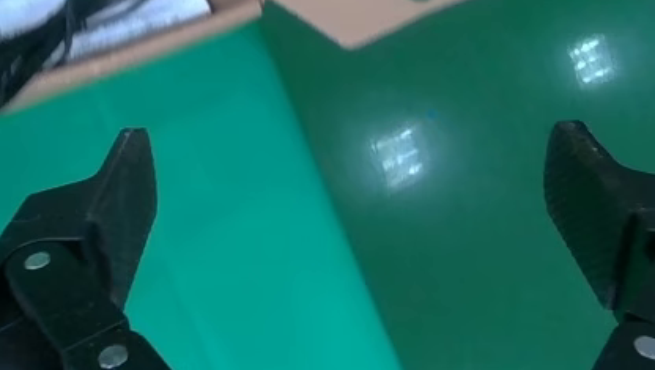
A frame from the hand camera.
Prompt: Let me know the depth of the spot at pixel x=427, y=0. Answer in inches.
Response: Approximately 15.7 in

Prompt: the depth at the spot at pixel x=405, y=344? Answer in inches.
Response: Approximately 17.1 in

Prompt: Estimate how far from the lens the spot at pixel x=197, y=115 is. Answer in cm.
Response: Approximately 37.3 cm

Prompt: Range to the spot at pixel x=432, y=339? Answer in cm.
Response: Approximately 44.3 cm

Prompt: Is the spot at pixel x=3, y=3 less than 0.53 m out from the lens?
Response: Yes

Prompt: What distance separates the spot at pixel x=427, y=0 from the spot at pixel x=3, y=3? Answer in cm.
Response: Approximately 23.1 cm

